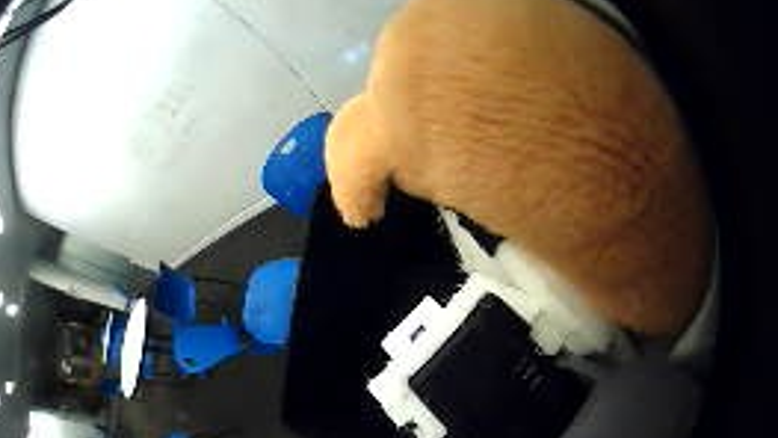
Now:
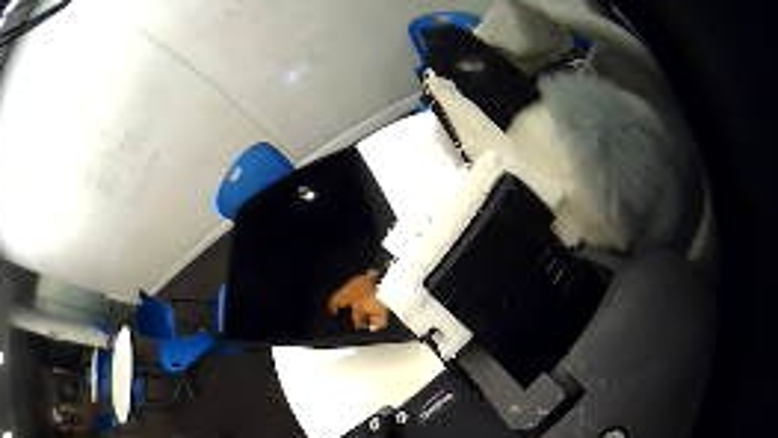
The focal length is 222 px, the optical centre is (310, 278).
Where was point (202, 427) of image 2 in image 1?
[208, 412]
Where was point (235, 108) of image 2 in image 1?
[291, 76]
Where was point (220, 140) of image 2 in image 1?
[270, 111]
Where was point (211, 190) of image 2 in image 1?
[253, 165]
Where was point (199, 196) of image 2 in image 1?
[239, 170]
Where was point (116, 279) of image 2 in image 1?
[142, 246]
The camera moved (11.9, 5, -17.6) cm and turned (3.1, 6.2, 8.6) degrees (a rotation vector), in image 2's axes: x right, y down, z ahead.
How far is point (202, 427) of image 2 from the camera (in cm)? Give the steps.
Same point in image 1: (208, 412)
Lens distortion: too large to triangulate
Depth ≈ 185.9 cm
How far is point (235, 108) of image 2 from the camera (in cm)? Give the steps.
Same point in image 1: (291, 76)
Lens distortion: too large to triangulate
Depth ≈ 133.5 cm
